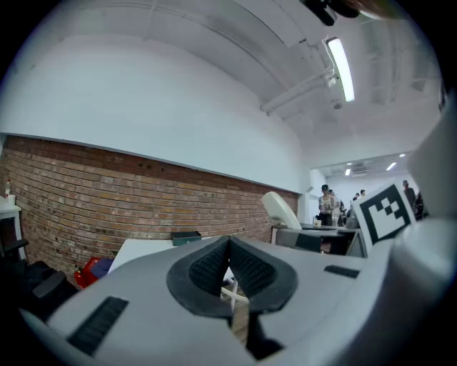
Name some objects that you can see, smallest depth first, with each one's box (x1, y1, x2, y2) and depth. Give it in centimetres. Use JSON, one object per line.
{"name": "white curved object", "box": [262, 192, 302, 230], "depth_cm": 18.7}
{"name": "dark green box", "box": [171, 231, 201, 246], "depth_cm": 77.7}

